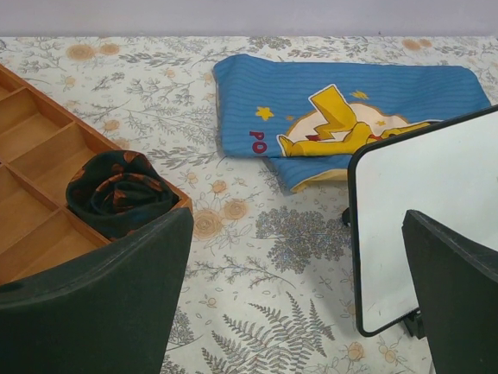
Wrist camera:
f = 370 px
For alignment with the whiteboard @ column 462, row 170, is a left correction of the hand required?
Nope
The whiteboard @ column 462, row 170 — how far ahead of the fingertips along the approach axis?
15.4 cm
